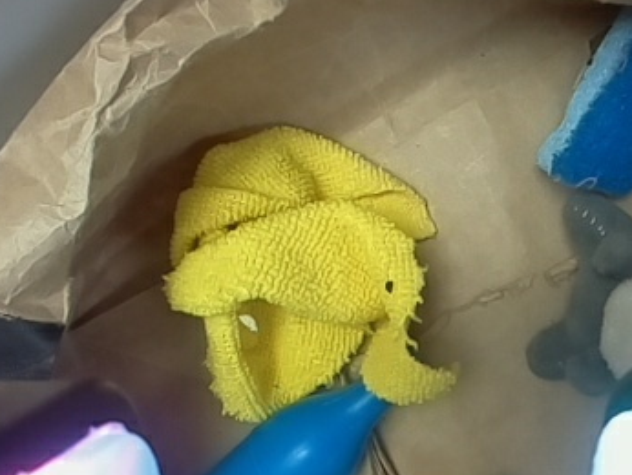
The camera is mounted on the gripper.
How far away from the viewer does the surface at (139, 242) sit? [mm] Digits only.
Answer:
220
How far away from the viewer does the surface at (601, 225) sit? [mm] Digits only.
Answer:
173
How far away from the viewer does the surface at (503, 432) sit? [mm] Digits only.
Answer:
202
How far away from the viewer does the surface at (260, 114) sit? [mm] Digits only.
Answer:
201
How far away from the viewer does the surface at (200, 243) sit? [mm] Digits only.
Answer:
180
